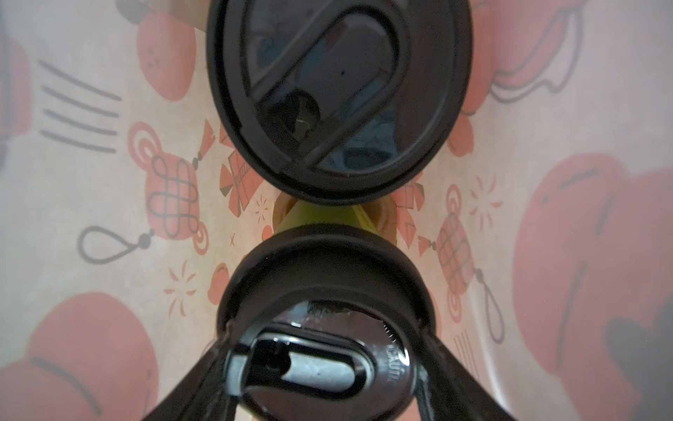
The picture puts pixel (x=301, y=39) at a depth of 7 centimetres.
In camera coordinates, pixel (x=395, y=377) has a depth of 8 centimetres.
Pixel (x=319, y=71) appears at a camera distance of 7 centimetres.
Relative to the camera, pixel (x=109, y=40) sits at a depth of 7 centimetres.
